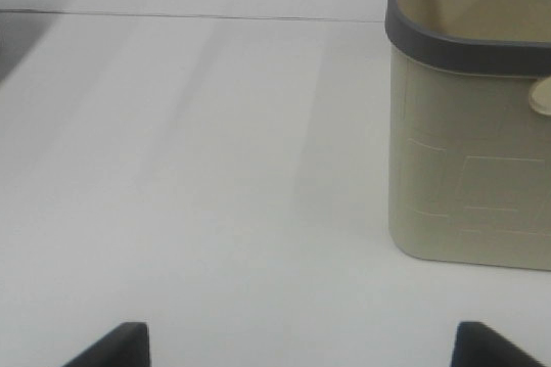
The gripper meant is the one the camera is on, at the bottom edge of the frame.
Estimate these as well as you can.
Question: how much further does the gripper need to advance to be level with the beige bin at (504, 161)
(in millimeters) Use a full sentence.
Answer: To be level with the beige bin at (504, 161), the gripper must still advance 212 mm.

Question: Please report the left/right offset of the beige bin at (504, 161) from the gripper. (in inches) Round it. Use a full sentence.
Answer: With respect to the gripper tips, the lateral displacement of the beige bin at (504, 161) is 5 in right.

